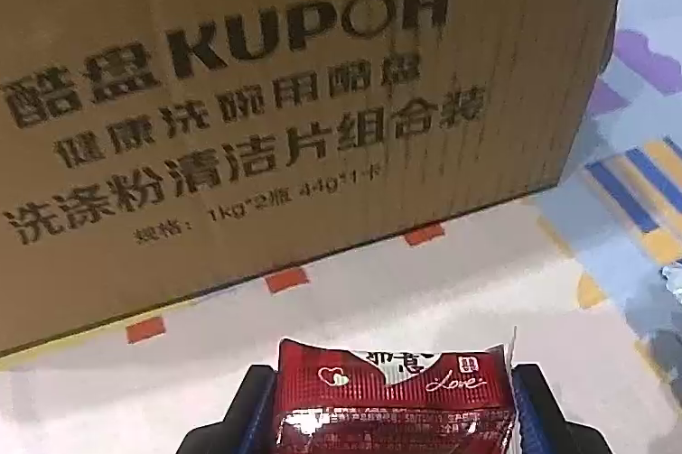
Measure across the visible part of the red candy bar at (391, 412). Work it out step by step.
Physical span ≈ 4.8 cm
Edges: (274, 408), (513, 418)
Span in the image = √((513 - 274)² + (418 - 408)²) = 239 px
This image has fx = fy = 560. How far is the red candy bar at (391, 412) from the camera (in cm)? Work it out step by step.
Distance from the camera = focal length × physical span / span in the image = 560 × 4.8 / 239 = 11.2 cm
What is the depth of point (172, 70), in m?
0.109
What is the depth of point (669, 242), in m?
0.195
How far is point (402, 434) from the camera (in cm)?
10.4
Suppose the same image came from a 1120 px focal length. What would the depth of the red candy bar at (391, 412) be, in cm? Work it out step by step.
Distance from the camera = focal length × physical span / span in the image = 1120 × 4.8 / 239 = 22.5 cm
